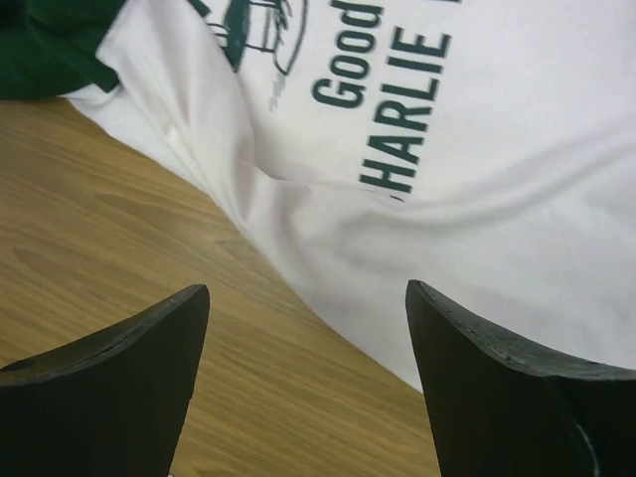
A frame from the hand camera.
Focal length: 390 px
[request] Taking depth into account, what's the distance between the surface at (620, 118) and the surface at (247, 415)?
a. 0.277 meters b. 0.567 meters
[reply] a. 0.277 meters
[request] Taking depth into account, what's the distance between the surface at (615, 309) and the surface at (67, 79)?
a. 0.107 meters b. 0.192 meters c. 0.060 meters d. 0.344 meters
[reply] d. 0.344 meters
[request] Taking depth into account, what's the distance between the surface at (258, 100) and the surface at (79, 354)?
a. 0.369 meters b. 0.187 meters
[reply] b. 0.187 meters
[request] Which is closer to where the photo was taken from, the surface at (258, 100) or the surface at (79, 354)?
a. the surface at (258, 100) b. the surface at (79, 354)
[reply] b. the surface at (79, 354)
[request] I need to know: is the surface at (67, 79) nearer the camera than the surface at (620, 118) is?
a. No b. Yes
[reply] a. No
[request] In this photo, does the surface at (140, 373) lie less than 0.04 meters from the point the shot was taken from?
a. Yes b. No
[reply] b. No
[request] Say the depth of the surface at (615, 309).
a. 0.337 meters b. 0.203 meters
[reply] b. 0.203 meters
